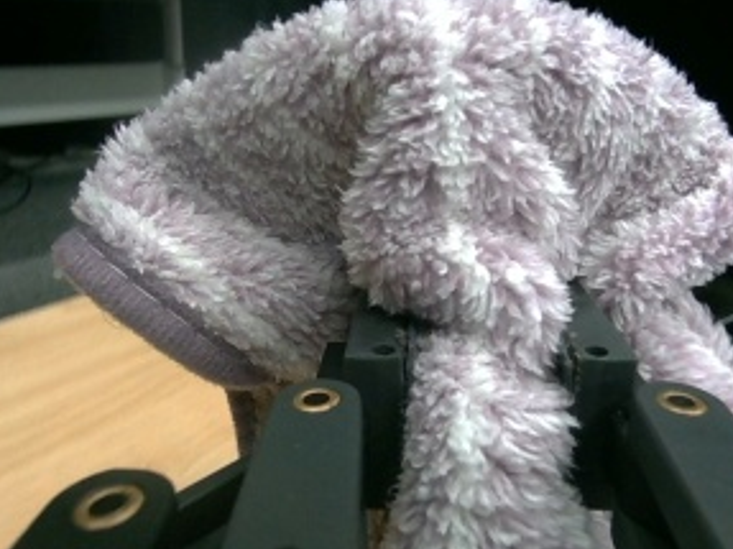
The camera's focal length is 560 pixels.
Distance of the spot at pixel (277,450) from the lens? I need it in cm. 6.2 cm
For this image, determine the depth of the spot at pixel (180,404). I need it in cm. 36.9 cm
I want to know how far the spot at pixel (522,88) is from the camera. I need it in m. 0.085 m
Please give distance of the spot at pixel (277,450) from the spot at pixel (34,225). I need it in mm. 1799 mm
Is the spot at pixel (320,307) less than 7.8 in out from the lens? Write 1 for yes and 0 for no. 1
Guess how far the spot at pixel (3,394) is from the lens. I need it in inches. 14.0 in
